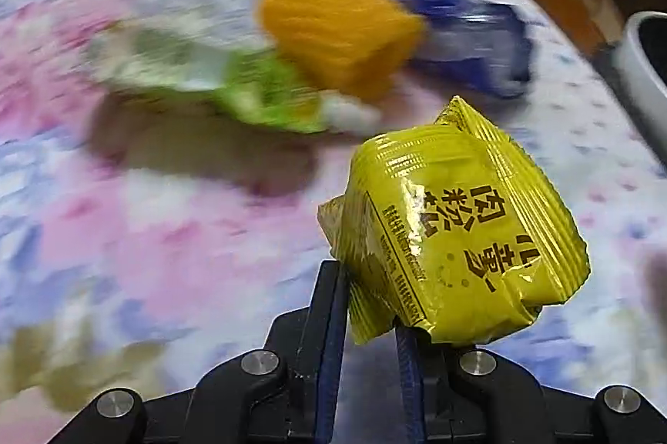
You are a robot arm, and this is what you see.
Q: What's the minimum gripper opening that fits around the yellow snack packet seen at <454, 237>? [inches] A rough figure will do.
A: 2 inches
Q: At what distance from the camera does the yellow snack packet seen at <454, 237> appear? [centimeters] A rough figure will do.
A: 9 centimeters
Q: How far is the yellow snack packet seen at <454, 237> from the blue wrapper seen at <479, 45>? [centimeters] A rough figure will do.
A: 17 centimeters
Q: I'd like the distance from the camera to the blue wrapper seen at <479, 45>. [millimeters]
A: 234 millimeters
